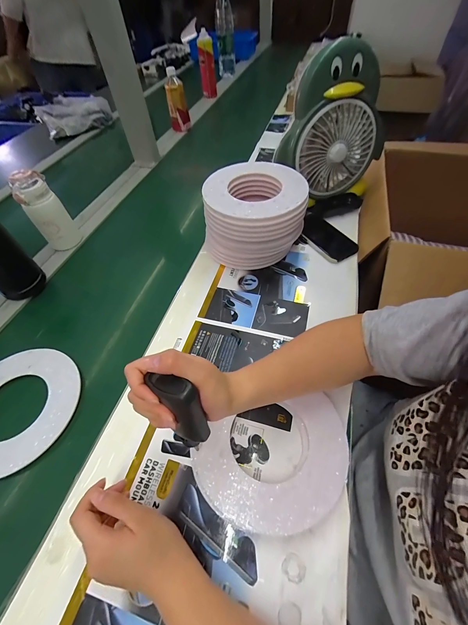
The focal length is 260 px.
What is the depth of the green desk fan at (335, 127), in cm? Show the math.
Endpoints: (365, 41), (312, 197)
Physical size ≈ 36.6 cm
Apparent size = √((365 − 312)² + (197 − 41)²) = 165 px
Depth = focal length × physical size / apparent size = 260 × 36.6 / 165 = 57.7 cm
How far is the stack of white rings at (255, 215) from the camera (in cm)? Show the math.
Endpoints: (253, 162), (253, 270)
Physical size ≈ 22.4 cm
Apparent size = 270 − 162 = 108 px
Depth = focal length × physical size / apparent size = 260 × 22.4 / 108 = 53.9 cm
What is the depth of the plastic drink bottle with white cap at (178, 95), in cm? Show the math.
Endpoints: (170, 66), (183, 132)
Physical size ≈ 25.6 cm
Apparent size = √((183 − 170)² + (132 − 66)²) = 67 px
Depth = focal length × physical size / apparent size = 260 × 25.6 / 67 = 99.3 cm
